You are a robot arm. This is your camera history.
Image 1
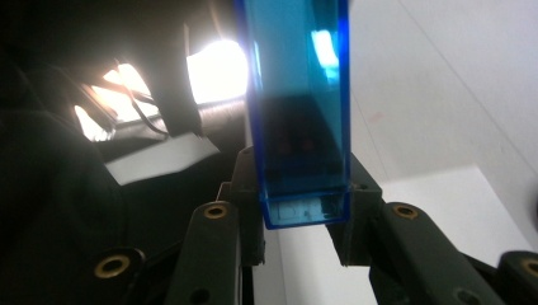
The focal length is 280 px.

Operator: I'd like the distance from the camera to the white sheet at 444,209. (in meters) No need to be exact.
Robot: 0.18 meters from the camera.
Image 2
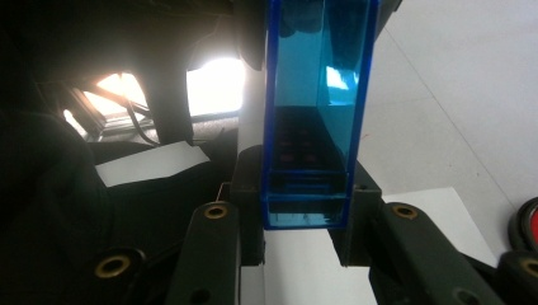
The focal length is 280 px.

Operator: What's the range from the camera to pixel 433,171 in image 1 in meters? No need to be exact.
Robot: The camera is 0.20 meters from pixel 433,171 in image 1.
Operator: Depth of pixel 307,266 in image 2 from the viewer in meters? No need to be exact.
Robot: Around 0.19 meters.
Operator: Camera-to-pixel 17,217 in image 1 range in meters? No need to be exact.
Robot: 0.20 meters.
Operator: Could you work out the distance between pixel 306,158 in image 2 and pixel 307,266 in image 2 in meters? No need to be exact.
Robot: Close to 0.13 meters.
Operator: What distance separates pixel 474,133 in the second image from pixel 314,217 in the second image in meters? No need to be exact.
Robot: It's about 0.23 meters.
